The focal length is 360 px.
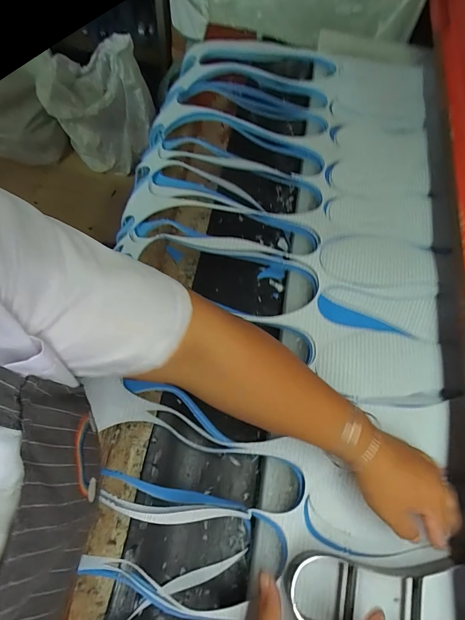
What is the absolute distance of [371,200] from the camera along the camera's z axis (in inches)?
22.44

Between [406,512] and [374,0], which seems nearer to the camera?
[406,512]

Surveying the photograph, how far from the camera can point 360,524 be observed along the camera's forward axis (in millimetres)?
401

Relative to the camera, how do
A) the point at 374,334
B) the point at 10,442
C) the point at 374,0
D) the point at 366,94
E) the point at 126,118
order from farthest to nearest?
the point at 126,118 → the point at 374,0 → the point at 366,94 → the point at 374,334 → the point at 10,442

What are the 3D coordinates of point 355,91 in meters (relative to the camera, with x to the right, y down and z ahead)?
(0.216, -0.383, 0.625)

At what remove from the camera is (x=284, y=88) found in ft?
2.174

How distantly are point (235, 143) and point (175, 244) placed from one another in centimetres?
24.9

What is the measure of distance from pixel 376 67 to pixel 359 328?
476 mm

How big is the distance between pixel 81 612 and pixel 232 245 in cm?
44.9

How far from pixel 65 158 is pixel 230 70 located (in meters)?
1.259

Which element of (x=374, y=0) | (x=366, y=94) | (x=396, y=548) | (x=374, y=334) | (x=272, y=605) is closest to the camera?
(x=272, y=605)

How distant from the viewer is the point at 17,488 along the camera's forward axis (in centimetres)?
20.9

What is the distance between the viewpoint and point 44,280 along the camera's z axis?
0.683 feet

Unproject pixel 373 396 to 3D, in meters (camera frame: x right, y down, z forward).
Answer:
(0.182, 0.111, 0.458)

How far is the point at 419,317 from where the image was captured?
50.6 centimetres

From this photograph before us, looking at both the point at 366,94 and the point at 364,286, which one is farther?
the point at 366,94

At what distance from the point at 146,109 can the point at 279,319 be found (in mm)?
1274

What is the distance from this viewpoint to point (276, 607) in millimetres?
331

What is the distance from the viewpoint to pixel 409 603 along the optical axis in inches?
14.47

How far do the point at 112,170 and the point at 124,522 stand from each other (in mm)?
1549

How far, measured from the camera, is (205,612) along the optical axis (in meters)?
0.352

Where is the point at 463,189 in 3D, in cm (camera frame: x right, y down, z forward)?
(33.7, -17.5, 51.9)

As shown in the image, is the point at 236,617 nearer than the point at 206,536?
Yes
